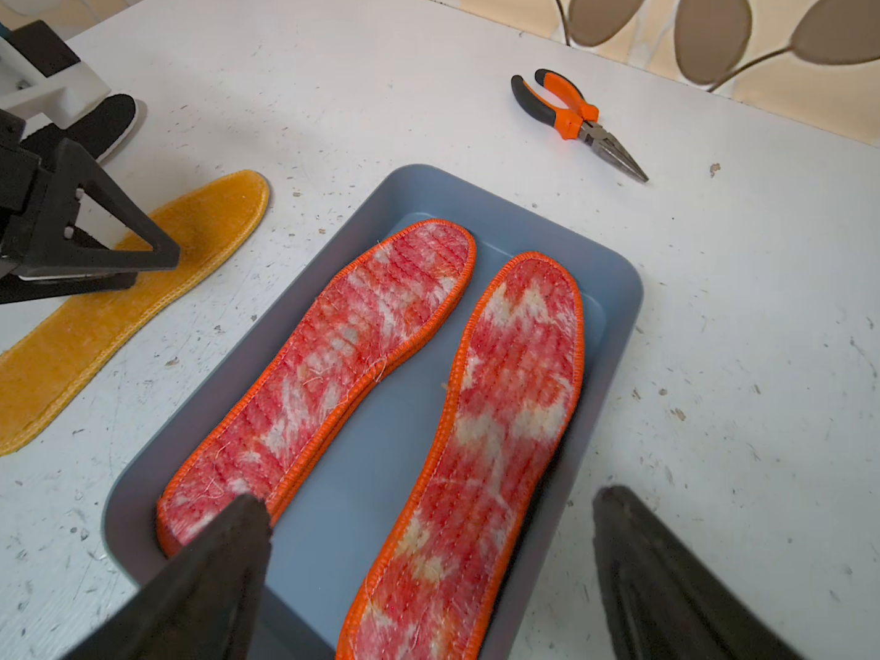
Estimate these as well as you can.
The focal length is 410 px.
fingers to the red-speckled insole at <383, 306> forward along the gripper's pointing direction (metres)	0.172
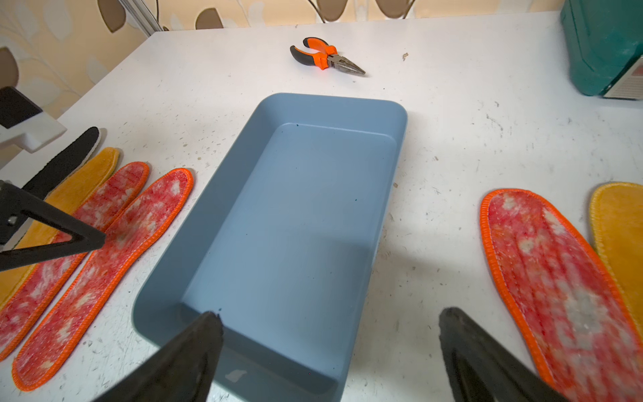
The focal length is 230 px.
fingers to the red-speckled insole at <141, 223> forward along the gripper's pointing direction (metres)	0.169
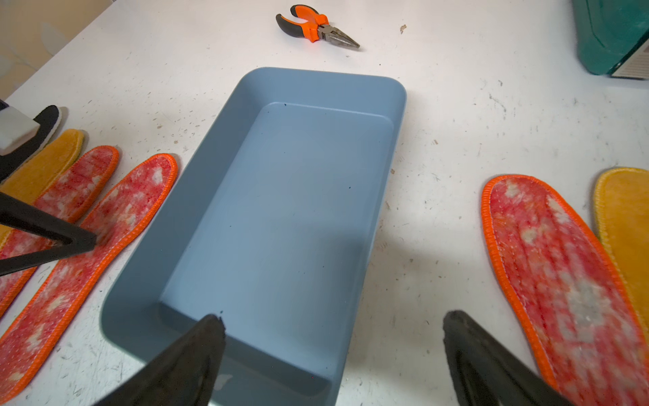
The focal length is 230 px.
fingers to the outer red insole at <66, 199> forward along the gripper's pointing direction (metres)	0.178
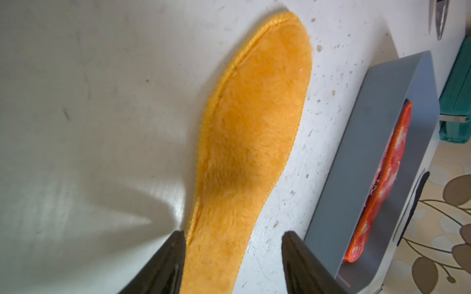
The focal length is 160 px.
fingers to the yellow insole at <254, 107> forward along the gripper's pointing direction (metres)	0.041
